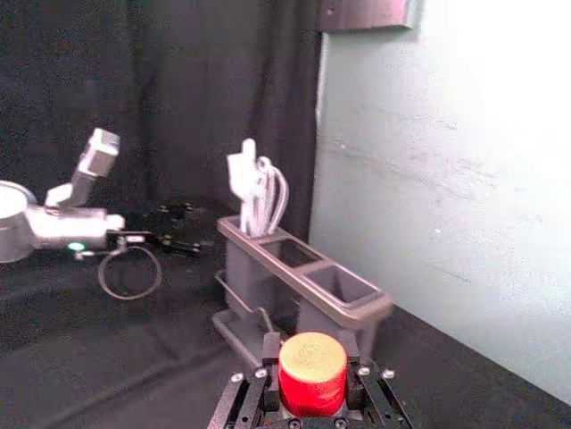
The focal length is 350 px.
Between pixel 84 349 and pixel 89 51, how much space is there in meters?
0.630

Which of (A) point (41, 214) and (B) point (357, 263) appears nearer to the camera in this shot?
(A) point (41, 214)

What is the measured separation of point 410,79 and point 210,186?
605 mm

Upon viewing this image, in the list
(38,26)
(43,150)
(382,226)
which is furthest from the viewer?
(382,226)

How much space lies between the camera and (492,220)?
0.726 m

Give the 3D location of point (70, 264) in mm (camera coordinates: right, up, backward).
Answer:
(-373, -86, -608)

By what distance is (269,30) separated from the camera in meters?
0.921

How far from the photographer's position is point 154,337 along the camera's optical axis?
1.543ft

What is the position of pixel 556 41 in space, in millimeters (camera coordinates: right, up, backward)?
(467, 299, -601)

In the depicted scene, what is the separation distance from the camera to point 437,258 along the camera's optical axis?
834mm

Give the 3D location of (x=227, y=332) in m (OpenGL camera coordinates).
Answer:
(-0.076, -0.156, -0.465)

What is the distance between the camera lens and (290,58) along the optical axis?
0.957 metres

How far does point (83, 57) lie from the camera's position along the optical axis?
74.8 centimetres

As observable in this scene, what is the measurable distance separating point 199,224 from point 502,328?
0.715 meters

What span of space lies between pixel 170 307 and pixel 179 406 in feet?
0.585

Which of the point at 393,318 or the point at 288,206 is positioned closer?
the point at 393,318

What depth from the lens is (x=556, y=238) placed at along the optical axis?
64.9cm

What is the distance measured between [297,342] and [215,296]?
17.67 inches

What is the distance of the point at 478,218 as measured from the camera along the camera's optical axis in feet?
2.452

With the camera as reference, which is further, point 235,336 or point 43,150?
point 43,150

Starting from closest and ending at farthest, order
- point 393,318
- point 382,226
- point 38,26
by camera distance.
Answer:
point 393,318 < point 38,26 < point 382,226

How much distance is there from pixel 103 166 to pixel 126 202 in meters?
0.543

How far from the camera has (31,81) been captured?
0.720 meters
